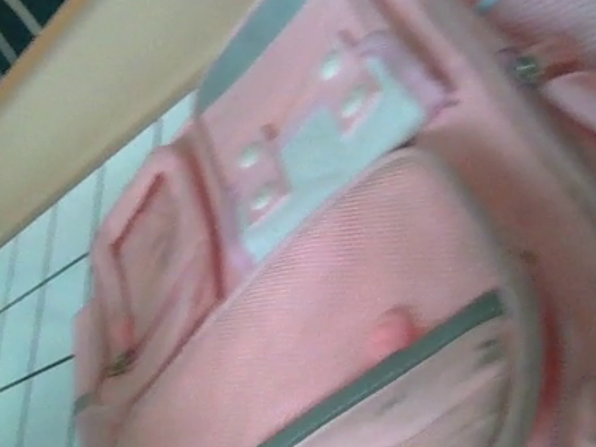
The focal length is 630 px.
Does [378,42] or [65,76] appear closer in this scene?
[378,42]

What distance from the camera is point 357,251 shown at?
23.9cm

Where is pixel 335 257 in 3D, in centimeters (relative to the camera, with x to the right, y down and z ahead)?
(1.4, 1.4, 24.6)

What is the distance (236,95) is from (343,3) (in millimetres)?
79

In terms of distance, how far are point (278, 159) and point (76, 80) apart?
354 millimetres

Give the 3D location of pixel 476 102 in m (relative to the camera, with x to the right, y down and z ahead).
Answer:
(0.068, -0.046, 0.243)

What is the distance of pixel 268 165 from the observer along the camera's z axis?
0.31 metres

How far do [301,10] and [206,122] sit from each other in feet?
0.27

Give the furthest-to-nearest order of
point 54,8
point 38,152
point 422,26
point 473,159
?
point 38,152, point 54,8, point 422,26, point 473,159

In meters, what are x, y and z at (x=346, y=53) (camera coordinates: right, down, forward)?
(0.023, -0.080, 0.299)

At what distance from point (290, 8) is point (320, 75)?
0.07 m

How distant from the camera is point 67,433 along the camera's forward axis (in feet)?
1.66

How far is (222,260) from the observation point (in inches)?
12.20

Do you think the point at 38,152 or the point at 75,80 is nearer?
the point at 75,80

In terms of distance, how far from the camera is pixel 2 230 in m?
0.81

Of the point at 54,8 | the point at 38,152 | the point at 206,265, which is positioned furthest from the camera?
the point at 38,152

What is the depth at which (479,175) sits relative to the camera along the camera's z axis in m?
0.23

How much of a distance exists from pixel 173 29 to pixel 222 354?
0.35 metres

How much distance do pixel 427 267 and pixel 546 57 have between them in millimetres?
94

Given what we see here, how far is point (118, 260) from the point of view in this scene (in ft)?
1.28

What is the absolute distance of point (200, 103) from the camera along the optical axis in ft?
1.26

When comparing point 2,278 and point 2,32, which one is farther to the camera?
point 2,278

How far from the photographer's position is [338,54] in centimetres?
30.3
